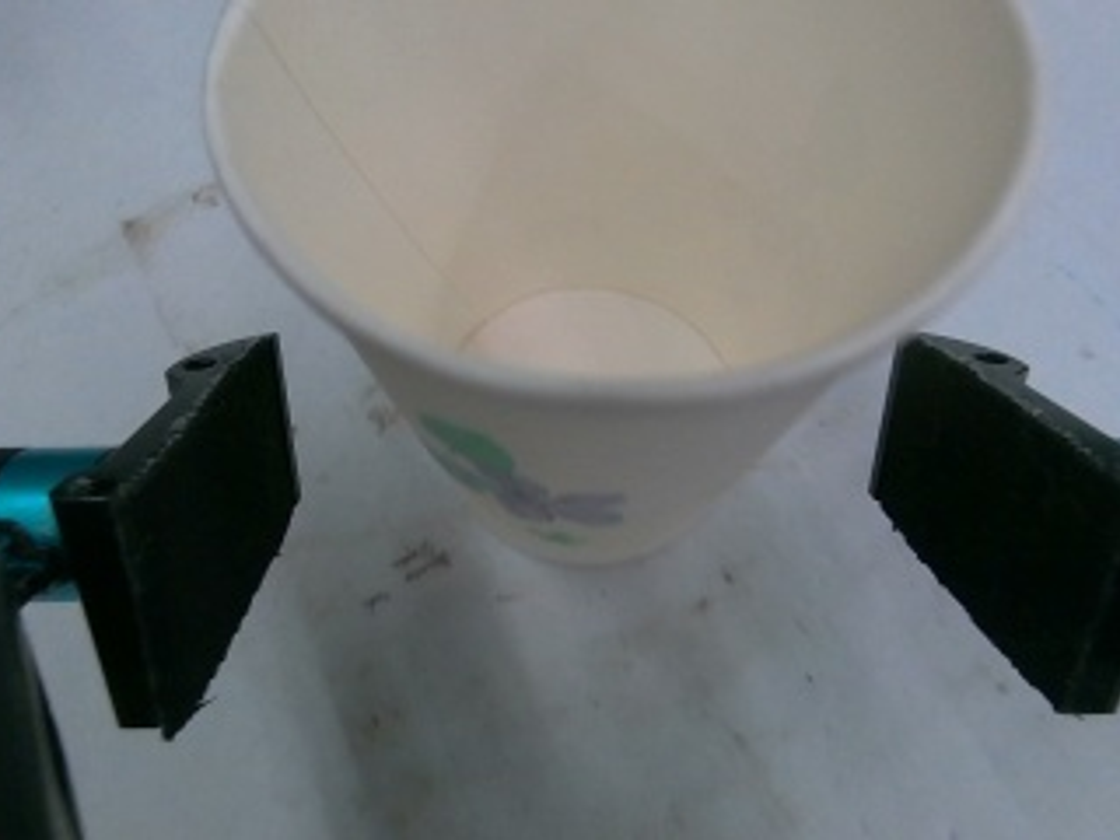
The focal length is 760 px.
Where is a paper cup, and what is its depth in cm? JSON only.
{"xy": [624, 229], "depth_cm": 13.2}
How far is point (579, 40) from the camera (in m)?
0.101
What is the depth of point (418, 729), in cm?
11.6
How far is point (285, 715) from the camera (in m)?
0.118
